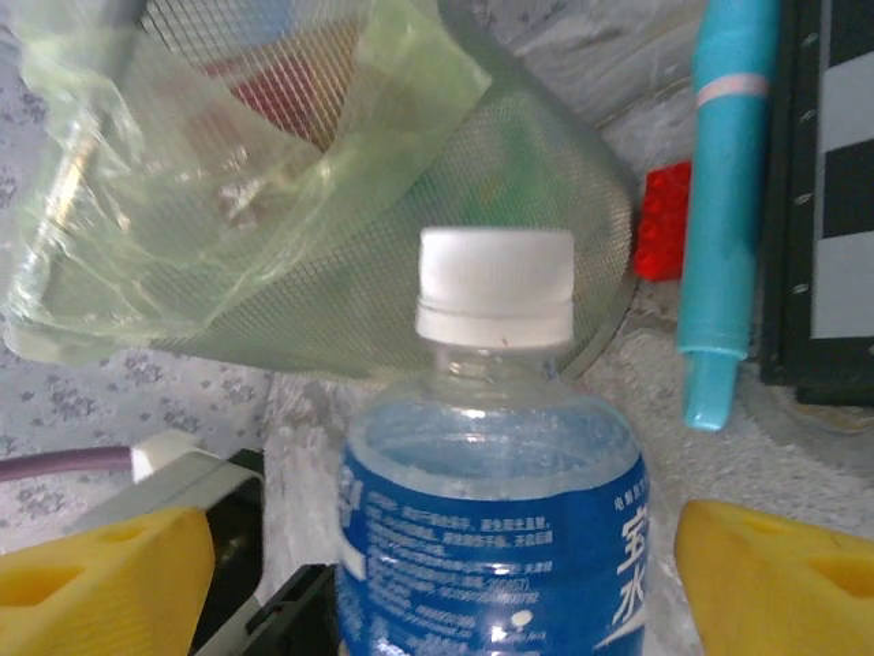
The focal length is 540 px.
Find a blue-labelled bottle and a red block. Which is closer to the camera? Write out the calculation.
Blue-labelled bottle: pixel (496, 522), depth: about 8.5 cm
Red block: pixel (660, 233), depth: about 29.6 cm
Depths: 8.5 < 29.6
Closer to the camera: blue-labelled bottle
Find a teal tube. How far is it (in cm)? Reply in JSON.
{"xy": [735, 55], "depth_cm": 26.6}
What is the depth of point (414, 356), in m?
0.280
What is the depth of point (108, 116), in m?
0.140
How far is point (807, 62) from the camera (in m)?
0.235
